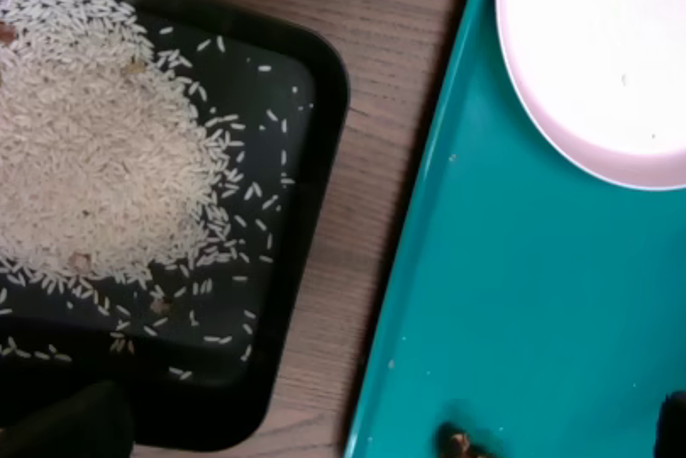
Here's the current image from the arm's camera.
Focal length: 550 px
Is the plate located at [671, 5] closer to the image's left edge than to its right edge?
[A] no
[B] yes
A

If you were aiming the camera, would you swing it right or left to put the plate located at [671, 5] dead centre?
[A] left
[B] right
B

